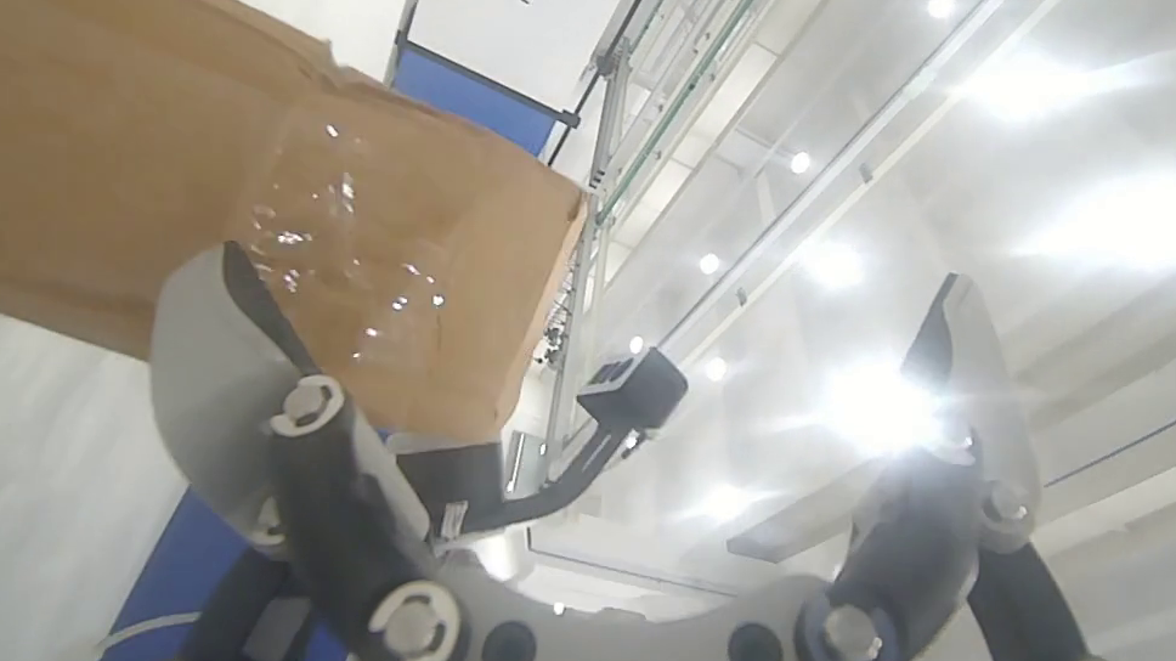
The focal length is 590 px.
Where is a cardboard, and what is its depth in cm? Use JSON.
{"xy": [90, 118], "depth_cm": 10.8}
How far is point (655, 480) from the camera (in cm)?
663.9
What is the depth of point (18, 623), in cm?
25.1
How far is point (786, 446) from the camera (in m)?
5.845
